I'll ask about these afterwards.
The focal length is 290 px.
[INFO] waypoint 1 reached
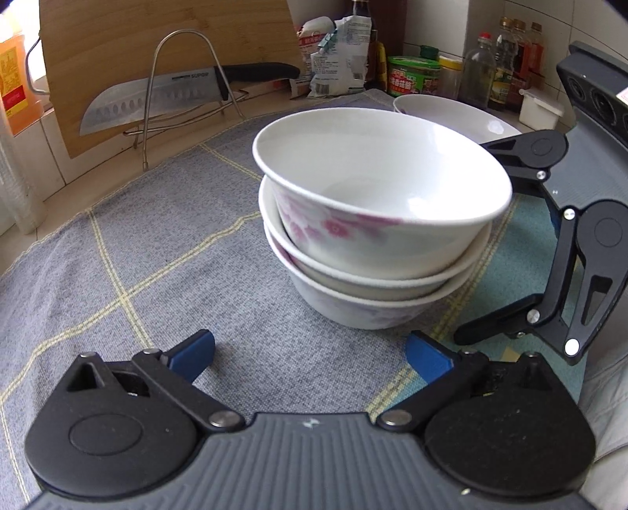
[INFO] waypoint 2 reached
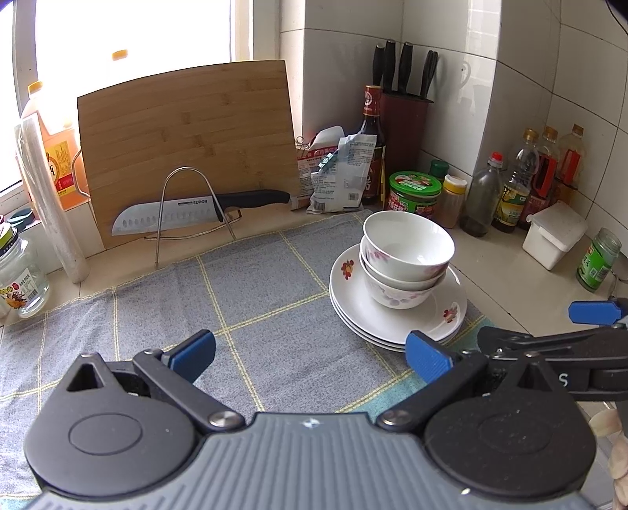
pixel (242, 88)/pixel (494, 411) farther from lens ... Pixel (242, 88).
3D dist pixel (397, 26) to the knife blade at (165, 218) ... 0.630 m.
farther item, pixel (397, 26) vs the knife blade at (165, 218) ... Pixel (397, 26).
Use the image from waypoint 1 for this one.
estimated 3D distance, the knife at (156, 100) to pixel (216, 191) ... 0.152 m.
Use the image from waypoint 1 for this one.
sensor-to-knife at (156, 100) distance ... 0.261 m.
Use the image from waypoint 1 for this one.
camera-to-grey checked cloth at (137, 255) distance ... 0.195 m.
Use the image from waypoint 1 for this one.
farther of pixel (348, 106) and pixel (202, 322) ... Pixel (348, 106).
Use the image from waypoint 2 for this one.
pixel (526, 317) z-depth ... 0.366 m.
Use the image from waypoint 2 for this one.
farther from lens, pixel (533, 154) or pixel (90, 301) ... Pixel (533, 154).
